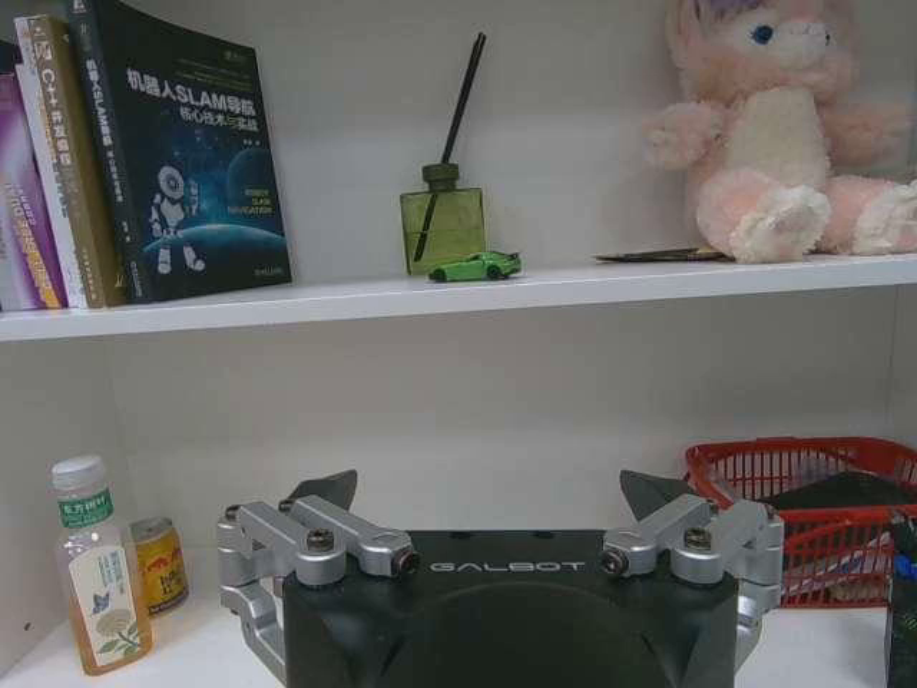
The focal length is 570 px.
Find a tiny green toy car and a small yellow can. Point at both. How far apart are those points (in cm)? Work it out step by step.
Tiny green toy car: pixel (482, 265), depth ≈ 47.4 cm
Small yellow can: pixel (161, 559), depth ≈ 60.7 cm
Gap in the image plane ≈ 45.4 cm
Depth gap = 60.7 − 47.4 = 13.3 cm
Total distance = √(gap in the image plane² + depth gap²) = √(45.4² + 13.3²) = 47.3 cm
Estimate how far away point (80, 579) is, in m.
0.512
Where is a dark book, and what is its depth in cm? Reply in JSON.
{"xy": [174, 92], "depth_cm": 52.7}
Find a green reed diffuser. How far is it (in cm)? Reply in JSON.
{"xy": [444, 215], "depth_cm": 61.3}
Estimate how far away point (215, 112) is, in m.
0.569
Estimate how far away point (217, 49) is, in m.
0.572
